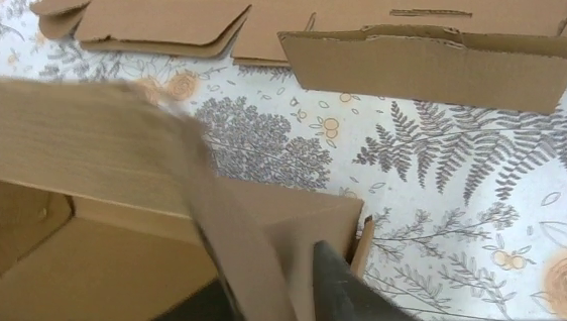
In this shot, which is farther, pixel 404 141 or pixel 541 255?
pixel 404 141

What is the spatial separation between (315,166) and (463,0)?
16.3 cm

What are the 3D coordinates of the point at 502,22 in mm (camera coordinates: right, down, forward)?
(154, -96, 311)

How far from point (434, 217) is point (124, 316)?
0.212 meters

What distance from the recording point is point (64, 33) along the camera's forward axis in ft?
1.424

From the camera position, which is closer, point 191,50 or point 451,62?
point 451,62

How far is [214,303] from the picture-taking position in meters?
0.088

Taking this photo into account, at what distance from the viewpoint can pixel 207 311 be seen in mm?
84

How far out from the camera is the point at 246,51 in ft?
1.163

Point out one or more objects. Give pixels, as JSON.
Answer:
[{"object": "box", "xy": [9, 141]}]

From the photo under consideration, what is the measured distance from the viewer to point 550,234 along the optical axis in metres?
0.266

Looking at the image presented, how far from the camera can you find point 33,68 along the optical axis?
454 millimetres

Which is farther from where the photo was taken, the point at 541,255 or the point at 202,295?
the point at 541,255

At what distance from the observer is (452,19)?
32.5 cm

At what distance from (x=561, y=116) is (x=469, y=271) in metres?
0.119

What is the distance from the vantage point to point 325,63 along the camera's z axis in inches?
12.28

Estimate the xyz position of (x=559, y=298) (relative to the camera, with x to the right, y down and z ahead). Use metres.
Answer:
(0.167, 0.083, 0.253)

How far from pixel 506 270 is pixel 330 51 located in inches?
7.11
